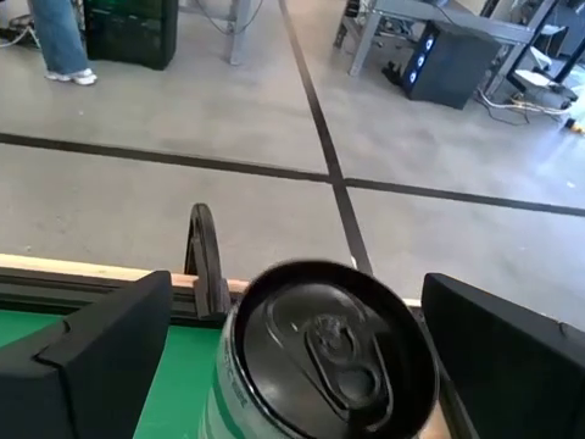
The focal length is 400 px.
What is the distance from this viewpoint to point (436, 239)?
1.762 m

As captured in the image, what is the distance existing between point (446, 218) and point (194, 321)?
182.4 centimetres

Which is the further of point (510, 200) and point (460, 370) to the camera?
point (510, 200)

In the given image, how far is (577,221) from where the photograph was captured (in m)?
2.219

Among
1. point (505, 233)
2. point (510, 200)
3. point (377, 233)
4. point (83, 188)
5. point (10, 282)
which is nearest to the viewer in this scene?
point (10, 282)

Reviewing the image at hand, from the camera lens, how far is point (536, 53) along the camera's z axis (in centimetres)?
355.8

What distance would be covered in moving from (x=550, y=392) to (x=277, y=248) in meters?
1.406

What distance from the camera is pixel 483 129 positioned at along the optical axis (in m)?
2.897

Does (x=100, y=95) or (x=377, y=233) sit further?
(x=100, y=95)

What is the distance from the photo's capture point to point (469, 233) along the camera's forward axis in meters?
1.858

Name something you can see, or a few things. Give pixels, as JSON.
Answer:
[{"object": "can", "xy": [326, 354]}]

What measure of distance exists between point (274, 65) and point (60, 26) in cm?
149.7

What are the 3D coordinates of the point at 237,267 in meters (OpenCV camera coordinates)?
(-0.193, 0.165, 1.345)

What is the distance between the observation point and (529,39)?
3.084 metres

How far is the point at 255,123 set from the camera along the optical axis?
2140 mm

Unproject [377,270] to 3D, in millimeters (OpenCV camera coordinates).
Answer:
(318, 192, 1518)

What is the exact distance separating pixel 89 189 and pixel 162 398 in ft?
4.777

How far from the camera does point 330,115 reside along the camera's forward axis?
246.2 centimetres
